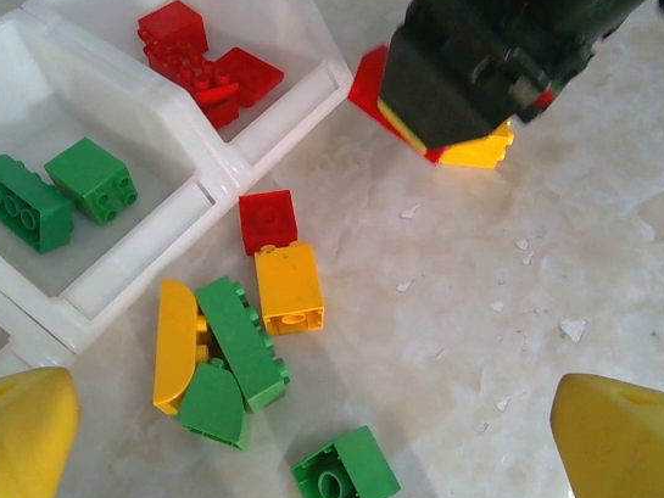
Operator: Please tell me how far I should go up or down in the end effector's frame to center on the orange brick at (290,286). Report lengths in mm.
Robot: 68 down
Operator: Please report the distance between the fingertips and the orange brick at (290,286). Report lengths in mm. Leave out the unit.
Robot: 157
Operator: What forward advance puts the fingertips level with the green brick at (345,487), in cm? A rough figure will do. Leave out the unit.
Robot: 7
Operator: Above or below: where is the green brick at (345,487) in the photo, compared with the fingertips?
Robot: below
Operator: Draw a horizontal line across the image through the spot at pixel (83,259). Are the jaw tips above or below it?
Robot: below
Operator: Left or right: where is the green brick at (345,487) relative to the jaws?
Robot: right
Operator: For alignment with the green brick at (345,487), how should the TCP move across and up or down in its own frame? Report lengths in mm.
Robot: 14 right; 123 down
